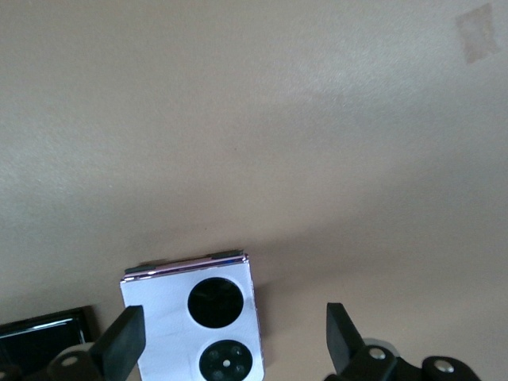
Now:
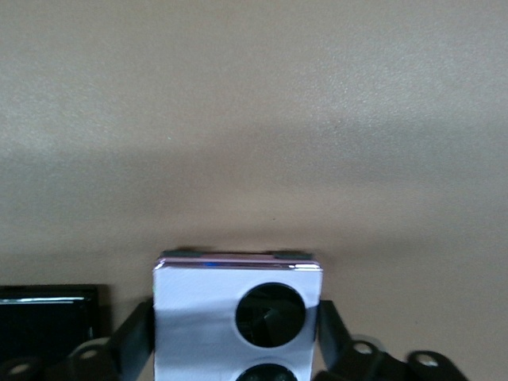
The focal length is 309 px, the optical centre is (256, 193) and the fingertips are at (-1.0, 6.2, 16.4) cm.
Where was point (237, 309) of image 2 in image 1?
[189, 303]
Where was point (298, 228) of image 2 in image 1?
[227, 232]
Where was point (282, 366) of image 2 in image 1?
[233, 340]
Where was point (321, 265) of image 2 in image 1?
[249, 257]
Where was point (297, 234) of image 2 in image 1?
[228, 237]
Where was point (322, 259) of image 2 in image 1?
[253, 253]
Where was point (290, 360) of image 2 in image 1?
[239, 335]
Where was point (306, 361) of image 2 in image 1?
[253, 333]
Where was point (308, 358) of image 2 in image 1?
[254, 331]
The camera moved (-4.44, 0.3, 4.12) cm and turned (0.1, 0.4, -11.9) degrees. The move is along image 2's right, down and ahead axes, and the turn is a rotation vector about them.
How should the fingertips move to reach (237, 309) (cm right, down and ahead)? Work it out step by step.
In image 1: (189, 303)
Lens distortion: small
With the camera's turn undone = (189, 303) rotated by (-0.1, -0.4, 11.9) degrees = (165, 287)
Parallax in x = 165 - 237 = -72 px
Pixels from centre = 165 - 256 = -91 px
Depth = (focal length * move right - pixels from centre * move ahead) / parallax = (309 * (-4.44) - (-91) * 4.12) / (-72) = (-1371.96 - (-374.92)) / (-72) = -997.04 / (-72) = 13.8 cm
Right of the camera = (x - centre x) * depth / focal length = (237 - 256) * 13.8 / 309 = -0.8 cm
Down from the camera = (y - centre y) * depth / focal length = (309 - 193) * 13.8 / 309 = 5.2 cm
From the fingertips = (right, down, depth) - fingertips = (-0.8, 5.2, 13.8) - (-1.0, 6.2, 16.4) = (0.2, -1.0, -2.6) cm
Between the fingers? maybe
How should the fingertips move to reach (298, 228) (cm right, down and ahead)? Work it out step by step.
In image 1: (227, 232)
Lens distortion: small
With the camera's turn undone = (227, 232) rotated by (-0.1, -0.4, 11.9) degrees = (217, 226)
Parallax in x = 217 - 298 = -81 px
Pixels from centre = 217 - 256 = -39 px
Depth = (focal length * move right - pixels from centre * move ahead) / parallax = (309 * (-4.44) - (-39) * 4.12) / (-81) = (-1371.96 - (-160.68)) / (-81) = -1211.28 / (-81) = 15.0 cm
Right of the camera = (x - centre x) * depth / focal length = (298 - 256) * 15.0 / 309 = 2.0 cm
Down from the camera = (y - centre y) * depth / focal length = (228 - 193) * 15.0 / 309 = 1.7 cm
From the fingertips = (right, down, depth) - fingertips = (2.0, 1.7, 15.0) - (-1.0, 6.2, 16.4) = (3.0, -4.5, -1.4) cm
Between the fingers? no
